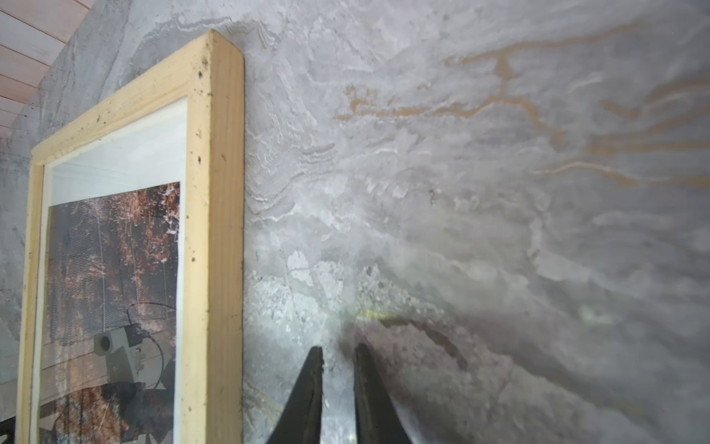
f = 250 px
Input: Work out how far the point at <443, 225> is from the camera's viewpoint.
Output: That's 85 millimetres.
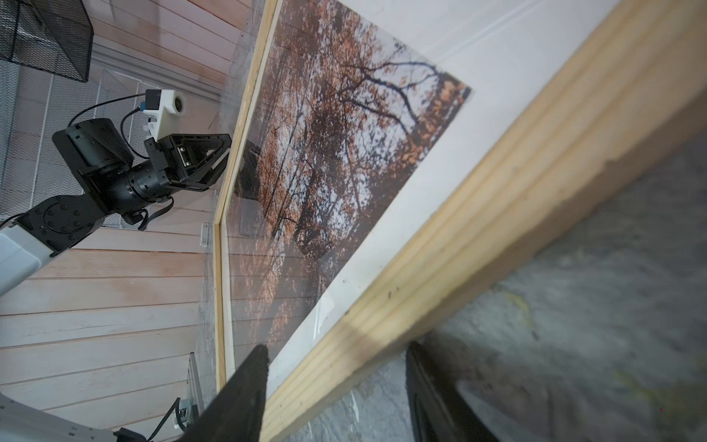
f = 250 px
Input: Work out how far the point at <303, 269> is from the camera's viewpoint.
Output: That's 160 millimetres.
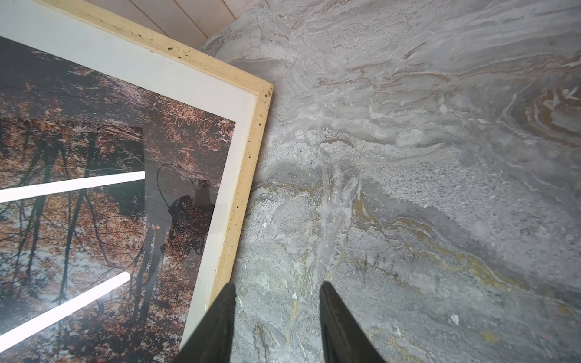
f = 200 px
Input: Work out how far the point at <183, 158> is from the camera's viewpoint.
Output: That's 262 millimetres.
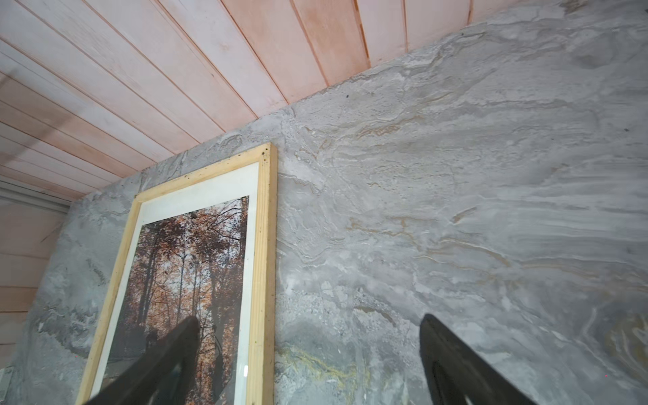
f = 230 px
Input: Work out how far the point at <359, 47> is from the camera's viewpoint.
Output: That's 300 millimetres.
